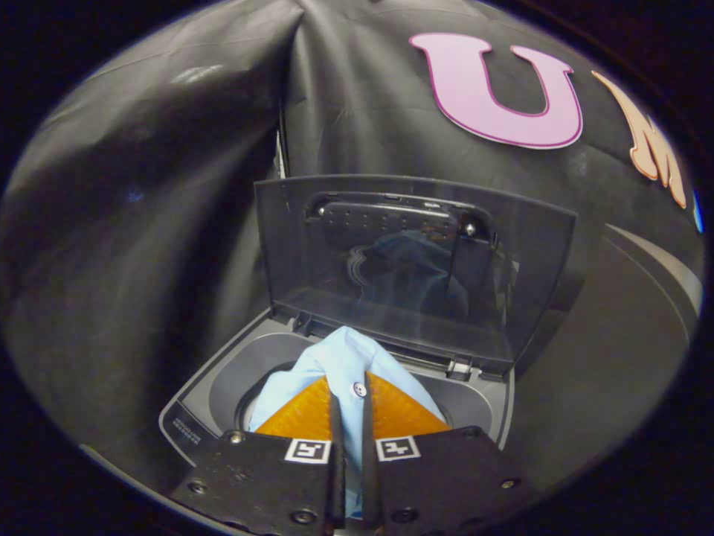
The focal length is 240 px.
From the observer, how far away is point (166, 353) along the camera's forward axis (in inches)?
11.53

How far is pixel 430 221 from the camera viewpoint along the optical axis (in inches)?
7.57

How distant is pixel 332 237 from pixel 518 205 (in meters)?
0.180

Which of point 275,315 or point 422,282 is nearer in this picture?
point 422,282

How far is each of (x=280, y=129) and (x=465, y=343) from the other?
0.516 m

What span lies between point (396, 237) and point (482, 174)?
0.256 meters

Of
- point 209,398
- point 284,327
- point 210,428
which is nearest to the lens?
point 210,428

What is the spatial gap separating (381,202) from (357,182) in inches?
1.22

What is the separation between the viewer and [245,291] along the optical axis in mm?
428

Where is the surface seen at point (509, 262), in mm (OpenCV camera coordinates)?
(138, -7, 191)

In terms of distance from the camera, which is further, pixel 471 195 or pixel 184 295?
pixel 184 295

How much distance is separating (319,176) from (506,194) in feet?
0.571

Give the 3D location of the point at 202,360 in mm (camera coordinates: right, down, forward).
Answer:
(-290, 196, 359)

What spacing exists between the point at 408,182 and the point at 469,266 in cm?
10.3

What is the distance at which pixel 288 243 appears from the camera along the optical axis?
0.275 m

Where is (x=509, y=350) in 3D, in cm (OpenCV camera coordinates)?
(17.1, 10.3, 21.9)

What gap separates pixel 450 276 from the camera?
21.8 centimetres

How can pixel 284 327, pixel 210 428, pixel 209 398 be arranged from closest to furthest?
pixel 210 428 < pixel 209 398 < pixel 284 327

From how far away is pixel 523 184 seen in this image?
1.013 ft

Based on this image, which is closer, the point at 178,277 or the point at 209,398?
the point at 209,398

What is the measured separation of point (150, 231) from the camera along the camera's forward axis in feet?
0.839

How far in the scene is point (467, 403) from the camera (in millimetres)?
202

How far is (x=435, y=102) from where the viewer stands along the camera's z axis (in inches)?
12.08
